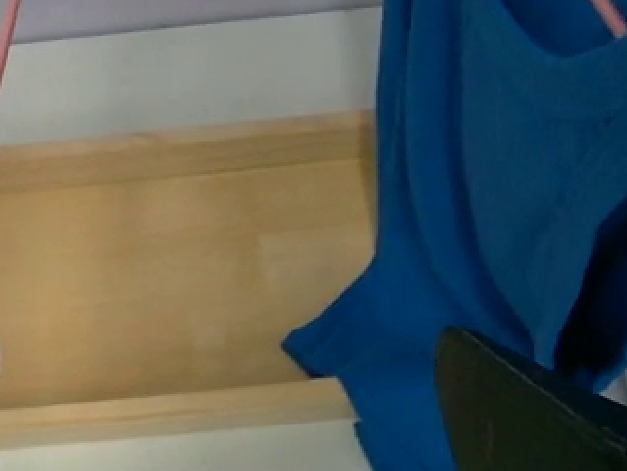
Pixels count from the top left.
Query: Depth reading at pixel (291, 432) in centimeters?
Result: 57 centimeters
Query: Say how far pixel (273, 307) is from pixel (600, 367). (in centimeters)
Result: 29 centimeters
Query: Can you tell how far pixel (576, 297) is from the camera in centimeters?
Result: 36 centimeters
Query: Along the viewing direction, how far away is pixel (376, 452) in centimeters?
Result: 55 centimeters
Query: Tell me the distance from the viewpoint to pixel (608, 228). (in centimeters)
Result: 34 centimeters
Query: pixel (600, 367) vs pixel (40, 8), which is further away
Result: pixel (40, 8)
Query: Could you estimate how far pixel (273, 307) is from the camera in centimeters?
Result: 61 centimeters
